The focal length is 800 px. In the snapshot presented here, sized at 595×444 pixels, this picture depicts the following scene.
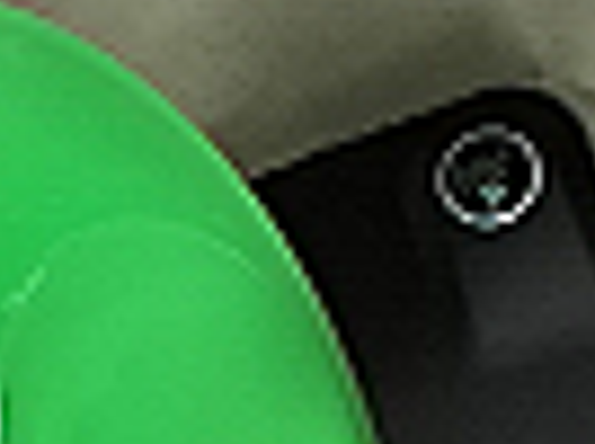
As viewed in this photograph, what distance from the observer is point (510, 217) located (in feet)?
1.450

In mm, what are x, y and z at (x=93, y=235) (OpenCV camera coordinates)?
(-48, 3, 188)

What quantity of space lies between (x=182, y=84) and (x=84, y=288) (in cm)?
68.5

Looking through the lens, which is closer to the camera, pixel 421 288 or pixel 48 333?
pixel 48 333

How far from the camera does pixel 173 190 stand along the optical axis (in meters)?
0.171

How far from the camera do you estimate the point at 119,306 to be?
0.186 metres

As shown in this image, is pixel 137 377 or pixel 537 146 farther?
pixel 537 146

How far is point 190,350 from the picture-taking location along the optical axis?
0.585 feet

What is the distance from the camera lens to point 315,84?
80.0 cm

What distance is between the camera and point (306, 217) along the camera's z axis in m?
0.496

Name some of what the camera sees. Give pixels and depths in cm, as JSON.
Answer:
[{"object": "green bowl", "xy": [13, 386], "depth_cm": 19.3}]

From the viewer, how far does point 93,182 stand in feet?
0.589

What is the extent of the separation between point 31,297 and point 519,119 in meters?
0.324

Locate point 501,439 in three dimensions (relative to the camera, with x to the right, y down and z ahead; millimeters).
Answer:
(109, 117, 428)

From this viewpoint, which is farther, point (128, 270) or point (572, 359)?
point (572, 359)

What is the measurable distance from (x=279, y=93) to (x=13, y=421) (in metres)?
0.647

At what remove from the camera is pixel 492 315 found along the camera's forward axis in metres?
0.440
